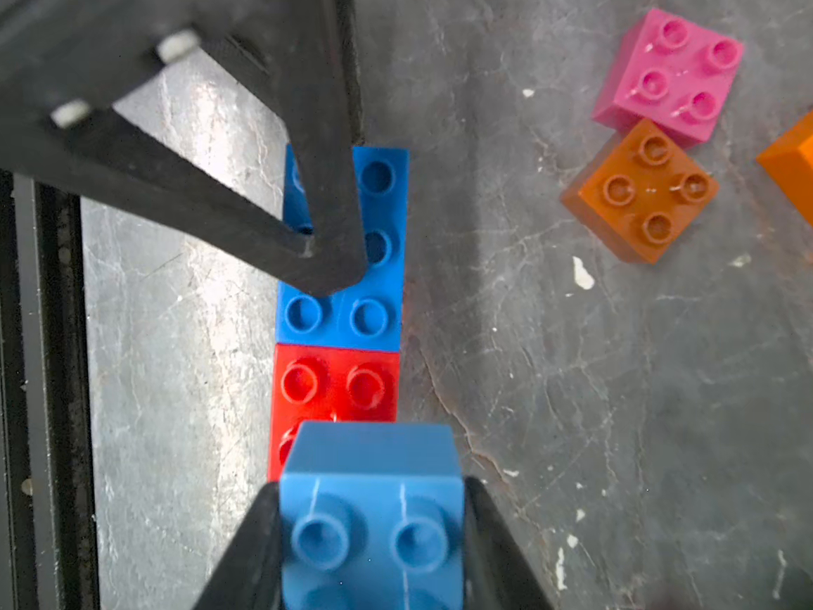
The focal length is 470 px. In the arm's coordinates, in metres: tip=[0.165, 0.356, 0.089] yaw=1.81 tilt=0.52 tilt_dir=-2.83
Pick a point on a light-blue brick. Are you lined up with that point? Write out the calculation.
Light-blue brick: at (373, 516)
Where the gripper would land: (371, 504)
Error right in the image ≈ 0.000 m
Error up in the image ≈ 0.006 m, after correcting for the viewing angle (in raw pixels, the point is below the landing spot)
Image right, in the arm's axes = (cos(yaw), sin(yaw)) = (cos(1.81), sin(1.81)) = (-0.237, 0.972)
Image up, in the arm's axes = (-sin(yaw), cos(yaw)) = (-0.972, -0.237)
Move = error right × image right + error up × image up = 0.000 × (-0.237, 0.972) + 0.006 × (-0.972, -0.237) = (-0.006, -0.001) m
Target = tip + move = (0.165, 0.356) + (-0.006, -0.001) = (0.159, 0.355) m
Length of the move = √((-0.006)² + (-0.001)²) = 0.006 m
Lined up (within 0.02 m)? 0.006 < 0.02, so yes
